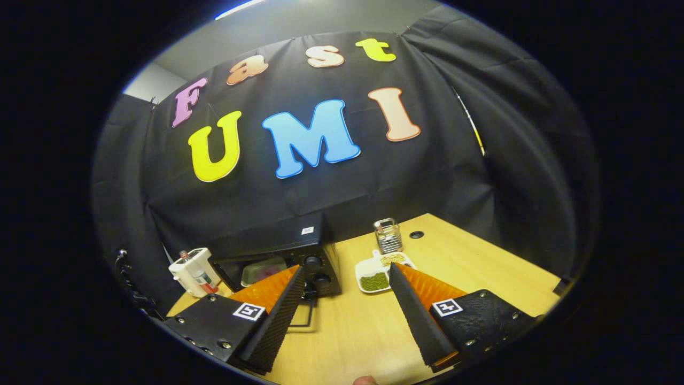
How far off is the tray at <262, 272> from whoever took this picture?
The camera is separated from the tray at <262, 272> by 13.7 in.
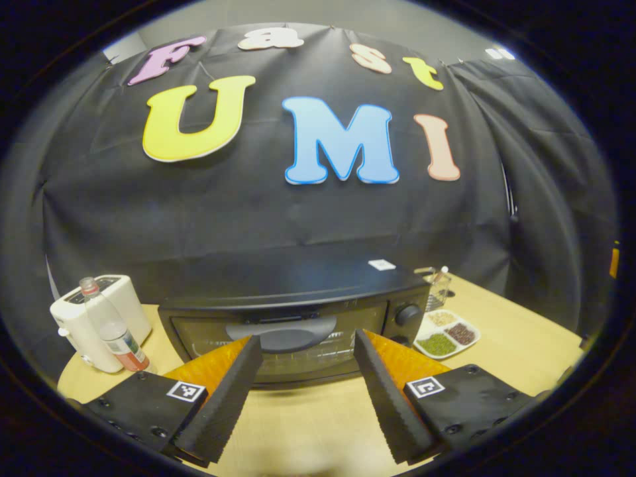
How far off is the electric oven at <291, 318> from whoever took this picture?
The camera is separated from the electric oven at <291, 318> by 8.3 in.
